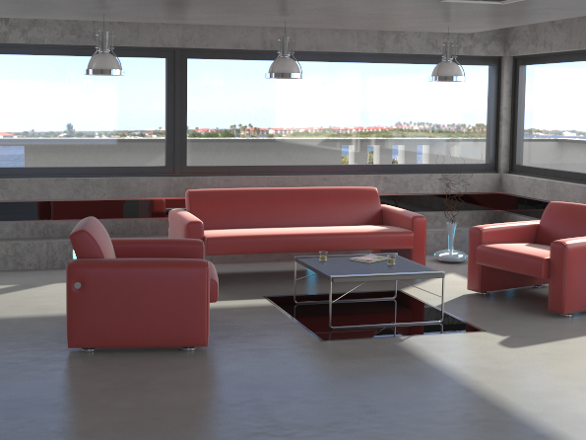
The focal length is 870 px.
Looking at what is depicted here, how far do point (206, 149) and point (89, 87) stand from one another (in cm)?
155

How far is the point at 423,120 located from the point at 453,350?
5016 mm

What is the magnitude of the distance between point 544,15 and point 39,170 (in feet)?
18.2

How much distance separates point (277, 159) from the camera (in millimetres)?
10614

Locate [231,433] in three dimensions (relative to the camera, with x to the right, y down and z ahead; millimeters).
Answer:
(-341, 1178, 4888)

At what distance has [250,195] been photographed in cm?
959

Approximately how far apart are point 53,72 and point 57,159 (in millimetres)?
984

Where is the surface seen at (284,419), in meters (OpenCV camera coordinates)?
(-0.05, 1.15, 5.13)

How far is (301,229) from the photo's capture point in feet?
30.1

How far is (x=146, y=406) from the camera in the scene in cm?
526

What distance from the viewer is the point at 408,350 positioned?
6.64 metres

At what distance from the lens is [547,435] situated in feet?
16.5

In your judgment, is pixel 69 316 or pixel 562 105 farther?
pixel 562 105

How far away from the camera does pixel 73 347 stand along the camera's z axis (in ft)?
20.7

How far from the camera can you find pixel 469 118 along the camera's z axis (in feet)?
37.2

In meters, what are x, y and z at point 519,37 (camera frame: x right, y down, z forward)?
(2.79, -2.25, 10.90)

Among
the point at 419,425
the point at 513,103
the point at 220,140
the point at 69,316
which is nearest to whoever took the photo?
the point at 419,425

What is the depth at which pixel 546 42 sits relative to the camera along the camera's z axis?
10386 millimetres

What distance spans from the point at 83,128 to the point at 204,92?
1483mm

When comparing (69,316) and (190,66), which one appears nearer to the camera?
(69,316)

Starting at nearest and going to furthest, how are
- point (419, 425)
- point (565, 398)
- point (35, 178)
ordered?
point (419, 425), point (565, 398), point (35, 178)

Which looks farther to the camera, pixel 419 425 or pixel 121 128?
pixel 121 128

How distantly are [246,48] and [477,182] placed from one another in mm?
3463
